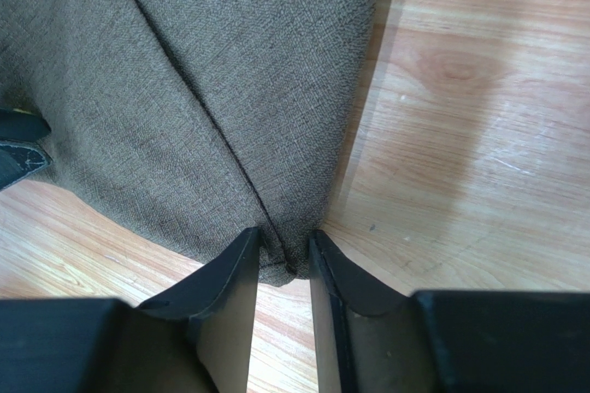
Test item: indicate whether the cloth @ column 190, row 93 is located left or right of the gripper.
Left.
How far ahead along the tool axis is the cloth @ column 190, row 93 from the TCP? I need it in cm.
5.0 cm.
